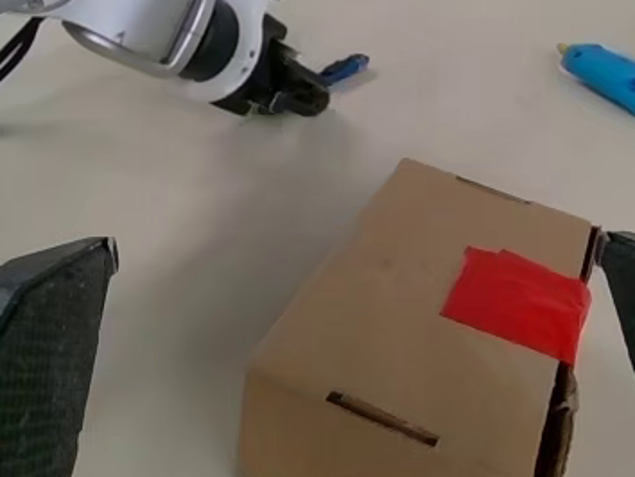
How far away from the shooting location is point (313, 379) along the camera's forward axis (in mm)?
222

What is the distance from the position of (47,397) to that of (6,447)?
0.41 inches

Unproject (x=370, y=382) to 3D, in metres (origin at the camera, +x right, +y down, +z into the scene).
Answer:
(0.016, 0.044, 0.224)

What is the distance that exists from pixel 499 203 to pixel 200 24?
0.537 ft

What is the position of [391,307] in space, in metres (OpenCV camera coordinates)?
(0.026, 0.024, 0.252)

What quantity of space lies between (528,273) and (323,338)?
87 mm

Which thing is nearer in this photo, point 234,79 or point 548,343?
point 548,343

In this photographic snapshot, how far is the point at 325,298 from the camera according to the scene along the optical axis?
0.822ft

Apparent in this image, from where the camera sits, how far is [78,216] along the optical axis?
0.365 m

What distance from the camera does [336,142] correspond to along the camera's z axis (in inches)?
17.70

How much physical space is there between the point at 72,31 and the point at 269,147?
14.3 centimetres

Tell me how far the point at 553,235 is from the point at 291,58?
0.203m

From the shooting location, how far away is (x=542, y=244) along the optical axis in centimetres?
29.0

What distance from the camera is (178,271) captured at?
1.121 feet

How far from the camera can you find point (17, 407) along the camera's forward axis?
0.070 meters

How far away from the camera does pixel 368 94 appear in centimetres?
50.6

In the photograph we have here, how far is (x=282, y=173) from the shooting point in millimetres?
415

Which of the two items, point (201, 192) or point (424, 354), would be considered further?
point (201, 192)

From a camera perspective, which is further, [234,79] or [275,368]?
[234,79]

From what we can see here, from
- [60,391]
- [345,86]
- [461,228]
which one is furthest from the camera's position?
[345,86]

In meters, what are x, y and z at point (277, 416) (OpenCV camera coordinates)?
(-0.013, 0.056, 0.227)

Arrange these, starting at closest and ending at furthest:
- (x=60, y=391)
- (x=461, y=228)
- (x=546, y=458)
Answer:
(x=60, y=391) → (x=546, y=458) → (x=461, y=228)
